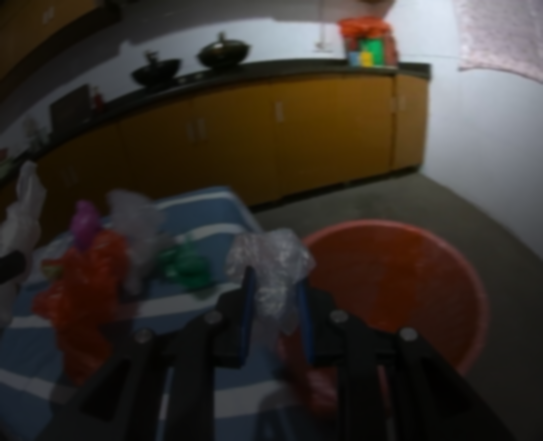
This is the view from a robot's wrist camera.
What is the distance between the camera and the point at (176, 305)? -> Somewhere near 0.251 m.
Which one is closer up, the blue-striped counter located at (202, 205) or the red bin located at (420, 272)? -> That would be the red bin.
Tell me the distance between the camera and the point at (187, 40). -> I'd say 1.119 m.
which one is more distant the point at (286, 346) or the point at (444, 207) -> The point at (444, 207), by depth.
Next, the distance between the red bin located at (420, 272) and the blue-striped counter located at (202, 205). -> roughly 0.413 m
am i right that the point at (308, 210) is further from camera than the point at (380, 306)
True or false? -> true
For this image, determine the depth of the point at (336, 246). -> About 0.345 m.
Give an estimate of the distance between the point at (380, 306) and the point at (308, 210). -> Roughly 0.925 m in a straight line.
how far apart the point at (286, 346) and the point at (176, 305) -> It comes to 0.142 m.
